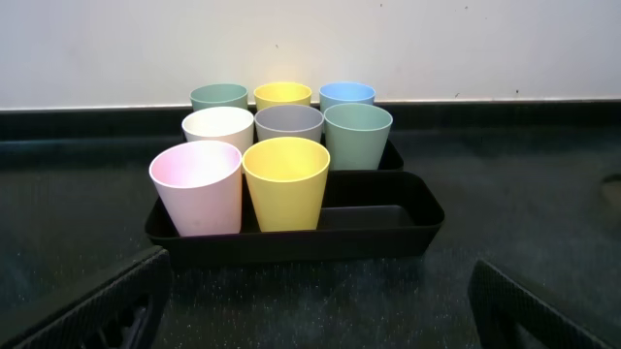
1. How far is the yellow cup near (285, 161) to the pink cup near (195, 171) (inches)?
Just about 3.4 in.
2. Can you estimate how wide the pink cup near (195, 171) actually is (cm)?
About 6.6 cm across.
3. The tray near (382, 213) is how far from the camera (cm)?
34.3 cm.
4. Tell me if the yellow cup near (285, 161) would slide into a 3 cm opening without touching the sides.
No.
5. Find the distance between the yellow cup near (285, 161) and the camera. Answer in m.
It's roughly 0.311 m from the lens.
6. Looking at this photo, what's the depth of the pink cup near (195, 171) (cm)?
It's roughly 29.6 cm from the lens.
